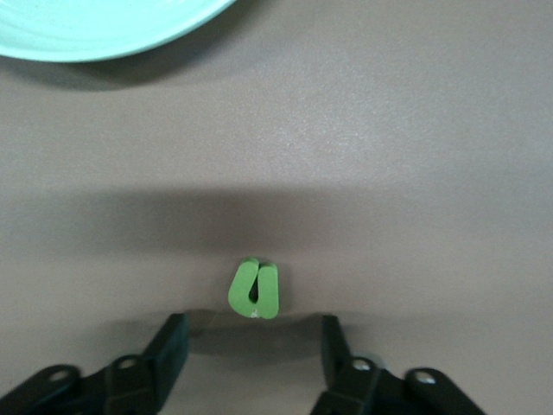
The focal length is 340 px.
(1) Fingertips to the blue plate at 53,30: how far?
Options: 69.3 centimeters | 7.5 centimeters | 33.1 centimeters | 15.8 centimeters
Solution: 15.8 centimeters
